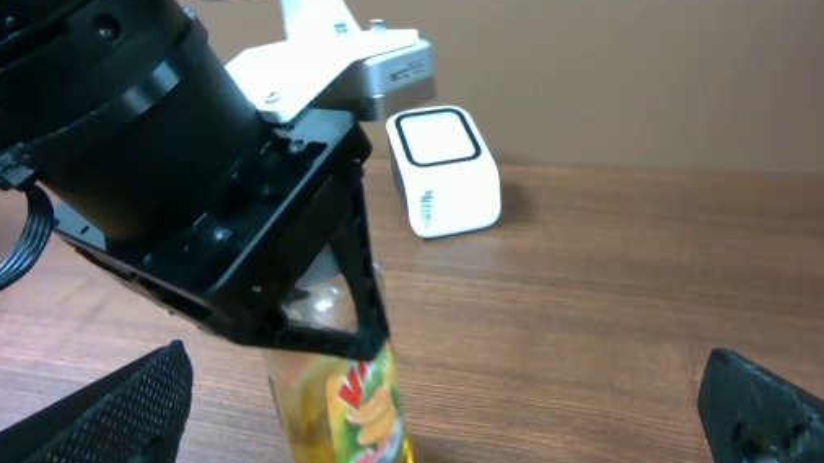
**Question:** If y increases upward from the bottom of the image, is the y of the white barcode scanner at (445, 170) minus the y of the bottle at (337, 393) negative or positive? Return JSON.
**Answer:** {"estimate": "positive"}

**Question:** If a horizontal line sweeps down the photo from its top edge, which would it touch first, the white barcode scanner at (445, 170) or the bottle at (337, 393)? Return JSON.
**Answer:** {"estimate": "the white barcode scanner"}

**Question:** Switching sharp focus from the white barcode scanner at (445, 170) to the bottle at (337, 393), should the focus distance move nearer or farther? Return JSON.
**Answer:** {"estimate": "nearer"}

